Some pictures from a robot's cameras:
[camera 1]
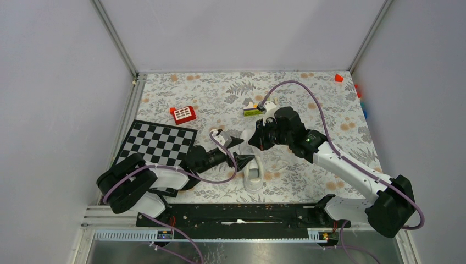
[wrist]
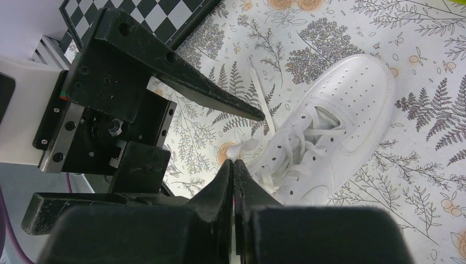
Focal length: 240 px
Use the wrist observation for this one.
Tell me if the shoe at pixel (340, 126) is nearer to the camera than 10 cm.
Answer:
Nope.
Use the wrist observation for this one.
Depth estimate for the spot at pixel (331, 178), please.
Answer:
~23.7 cm.
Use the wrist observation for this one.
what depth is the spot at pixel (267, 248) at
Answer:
~3.1 cm.
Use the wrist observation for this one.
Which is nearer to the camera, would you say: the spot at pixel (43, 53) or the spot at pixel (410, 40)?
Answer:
The spot at pixel (410, 40).
